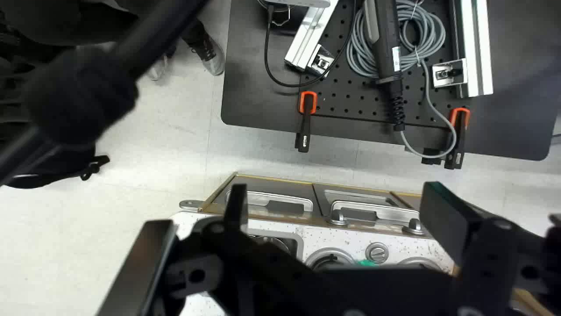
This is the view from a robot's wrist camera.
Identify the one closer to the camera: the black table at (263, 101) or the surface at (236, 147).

In the depth comparison of the black table at (263, 101) and the surface at (236, 147), the closer one is the black table at (263, 101).

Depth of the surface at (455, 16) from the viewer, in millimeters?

Seen from the camera, the surface at (455, 16) lies at a depth of 616 mm.

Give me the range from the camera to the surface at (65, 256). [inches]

From the viewpoint of this photo, the surface at (65, 256) is 54.5 in away.

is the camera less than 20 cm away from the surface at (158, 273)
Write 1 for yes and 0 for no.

1

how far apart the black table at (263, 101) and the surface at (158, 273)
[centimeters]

The vector from the black table at (263, 101) to the surface at (158, 273) has a length of 60.9 cm.

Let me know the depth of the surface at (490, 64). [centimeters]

In camera coordinates, the surface at (490, 64) has a depth of 67.0 cm.

